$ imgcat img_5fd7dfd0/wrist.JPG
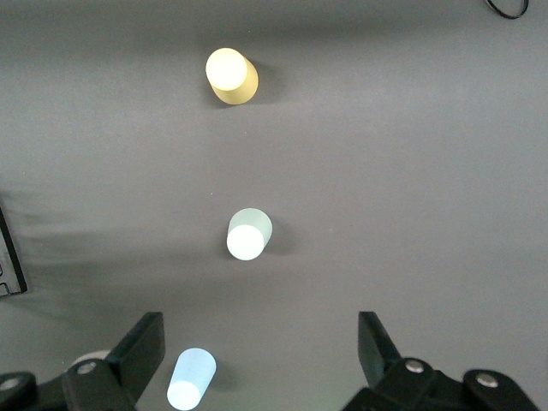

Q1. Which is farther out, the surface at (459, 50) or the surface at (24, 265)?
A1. The surface at (24, 265).

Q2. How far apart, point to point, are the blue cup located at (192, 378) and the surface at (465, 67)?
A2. 68.5 cm.

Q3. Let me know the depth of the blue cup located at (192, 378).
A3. 56.1 cm.

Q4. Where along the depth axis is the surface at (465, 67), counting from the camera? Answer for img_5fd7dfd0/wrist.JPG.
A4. 52.7 cm.

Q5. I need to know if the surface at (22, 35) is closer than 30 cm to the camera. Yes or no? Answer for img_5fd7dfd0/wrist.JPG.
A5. No.

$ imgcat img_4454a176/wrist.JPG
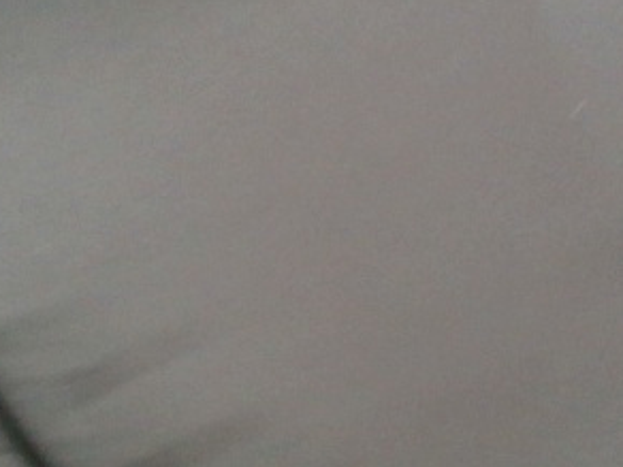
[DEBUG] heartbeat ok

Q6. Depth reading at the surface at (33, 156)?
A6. 50.3 cm.

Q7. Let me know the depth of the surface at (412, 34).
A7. 49.5 cm.

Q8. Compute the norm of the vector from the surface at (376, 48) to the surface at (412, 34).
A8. 2.3 cm.

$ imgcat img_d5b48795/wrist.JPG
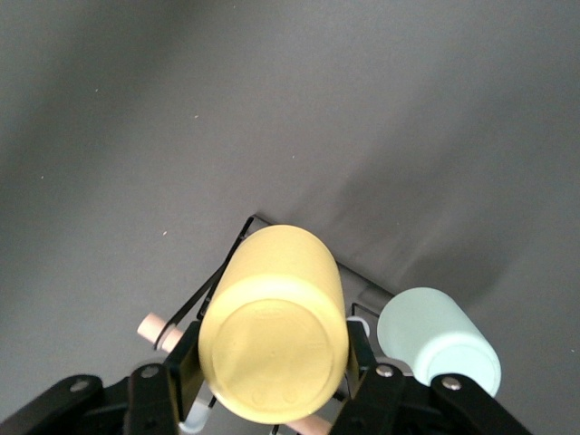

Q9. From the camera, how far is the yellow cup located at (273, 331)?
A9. 13.2 cm.

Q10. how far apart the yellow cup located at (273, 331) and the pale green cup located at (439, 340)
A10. 15.1 cm.

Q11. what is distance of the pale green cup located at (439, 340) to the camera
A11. 23.3 cm.

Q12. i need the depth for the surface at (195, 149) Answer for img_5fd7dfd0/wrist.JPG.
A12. 56.1 cm.

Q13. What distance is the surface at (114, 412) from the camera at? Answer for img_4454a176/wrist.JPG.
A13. 52.8 cm.

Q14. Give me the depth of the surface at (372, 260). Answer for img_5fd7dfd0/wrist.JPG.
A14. 59.1 cm.

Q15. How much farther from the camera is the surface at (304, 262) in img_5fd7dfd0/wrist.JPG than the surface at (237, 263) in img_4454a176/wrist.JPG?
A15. 8.0 cm.

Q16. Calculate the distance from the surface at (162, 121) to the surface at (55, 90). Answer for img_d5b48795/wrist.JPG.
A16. 12.0 cm.

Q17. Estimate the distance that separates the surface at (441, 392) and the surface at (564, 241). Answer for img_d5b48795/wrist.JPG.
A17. 36.3 cm.

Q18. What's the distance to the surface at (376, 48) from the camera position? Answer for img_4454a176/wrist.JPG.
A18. 49.6 cm.

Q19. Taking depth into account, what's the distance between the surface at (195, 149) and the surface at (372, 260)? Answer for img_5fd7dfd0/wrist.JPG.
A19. 36.5 cm.

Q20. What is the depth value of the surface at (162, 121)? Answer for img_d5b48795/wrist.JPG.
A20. 37.1 cm.

